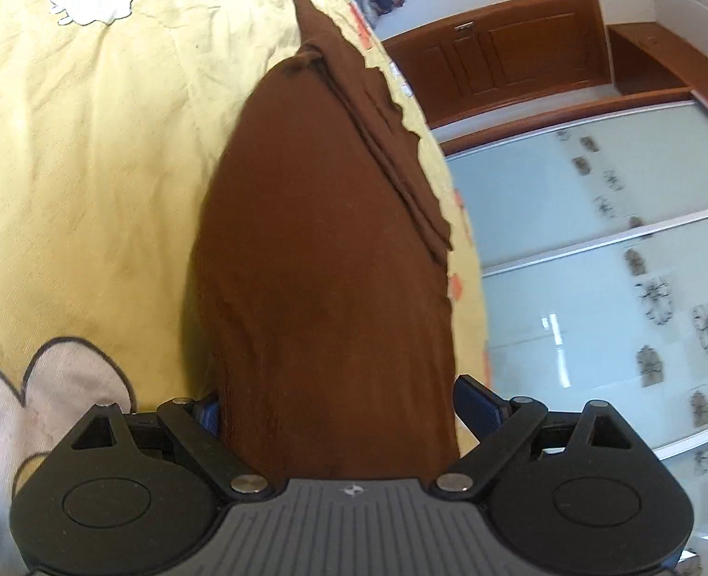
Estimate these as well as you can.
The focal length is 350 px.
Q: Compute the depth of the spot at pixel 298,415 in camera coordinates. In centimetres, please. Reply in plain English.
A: Measured from the camera, the spot at pixel 298,415 is 16.3cm away.
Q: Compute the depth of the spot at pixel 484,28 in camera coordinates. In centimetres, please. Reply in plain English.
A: Measured from the camera, the spot at pixel 484,28 is 185.7cm away.
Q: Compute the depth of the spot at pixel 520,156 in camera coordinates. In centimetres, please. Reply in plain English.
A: Measured from the camera, the spot at pixel 520,156 is 144.8cm away.
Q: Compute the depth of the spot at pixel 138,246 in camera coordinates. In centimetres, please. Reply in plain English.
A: Measured from the camera, the spot at pixel 138,246 is 11.0cm away.
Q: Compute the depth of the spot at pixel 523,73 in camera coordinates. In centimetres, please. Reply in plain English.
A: Measured from the camera, the spot at pixel 523,73 is 212.7cm away.
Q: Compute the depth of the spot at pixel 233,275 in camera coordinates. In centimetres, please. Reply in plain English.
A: Measured from the camera, the spot at pixel 233,275 is 14.9cm away.
